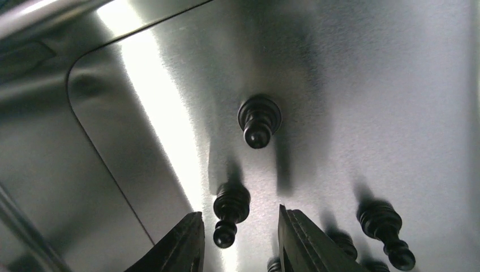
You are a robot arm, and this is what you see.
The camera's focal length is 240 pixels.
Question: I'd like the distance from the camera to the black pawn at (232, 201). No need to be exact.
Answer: The black pawn at (232, 201) is at a depth of 0.10 metres.

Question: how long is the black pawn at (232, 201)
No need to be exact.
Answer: Along its longest axis, the black pawn at (232, 201) measures 0.03 metres.

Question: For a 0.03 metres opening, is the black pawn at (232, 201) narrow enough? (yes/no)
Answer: yes

